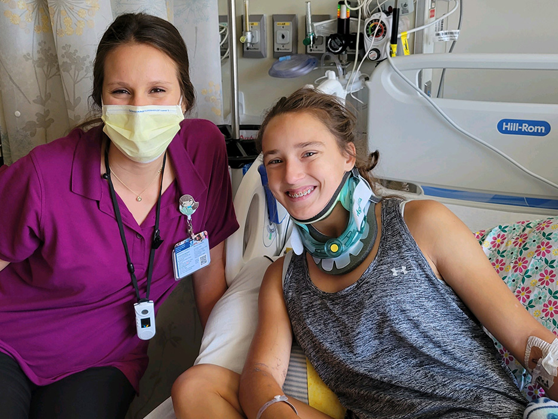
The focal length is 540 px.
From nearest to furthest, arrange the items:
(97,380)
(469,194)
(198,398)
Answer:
1. (198,398)
2. (97,380)
3. (469,194)

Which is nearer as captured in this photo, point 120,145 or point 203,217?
point 120,145

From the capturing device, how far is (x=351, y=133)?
134 cm

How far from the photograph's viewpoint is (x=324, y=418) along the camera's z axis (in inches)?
48.4

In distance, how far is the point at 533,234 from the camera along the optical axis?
1.56 metres

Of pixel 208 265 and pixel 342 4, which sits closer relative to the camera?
pixel 208 265

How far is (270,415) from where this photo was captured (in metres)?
1.11

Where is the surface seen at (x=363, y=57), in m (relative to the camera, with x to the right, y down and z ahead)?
(0.40, -0.72, 2.58)

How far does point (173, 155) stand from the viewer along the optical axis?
149 centimetres

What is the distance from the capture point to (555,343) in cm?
107

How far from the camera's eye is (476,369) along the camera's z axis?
1.16 meters

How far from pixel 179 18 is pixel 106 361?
135cm

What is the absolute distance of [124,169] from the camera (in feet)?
4.62

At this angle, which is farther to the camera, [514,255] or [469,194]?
[469,194]

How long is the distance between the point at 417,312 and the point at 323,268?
0.23m

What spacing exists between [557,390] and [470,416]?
0.17 metres

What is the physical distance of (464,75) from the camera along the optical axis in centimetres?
263

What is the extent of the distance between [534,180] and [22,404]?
1.65m

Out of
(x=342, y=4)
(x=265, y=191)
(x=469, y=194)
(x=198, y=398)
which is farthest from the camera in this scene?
(x=342, y=4)

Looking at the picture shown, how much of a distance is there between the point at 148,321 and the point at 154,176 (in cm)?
39

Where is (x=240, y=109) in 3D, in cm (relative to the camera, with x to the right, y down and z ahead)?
(-22, -56, 302)

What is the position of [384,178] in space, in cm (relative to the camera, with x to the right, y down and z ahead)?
(39, -12, 203)

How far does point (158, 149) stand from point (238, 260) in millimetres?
475
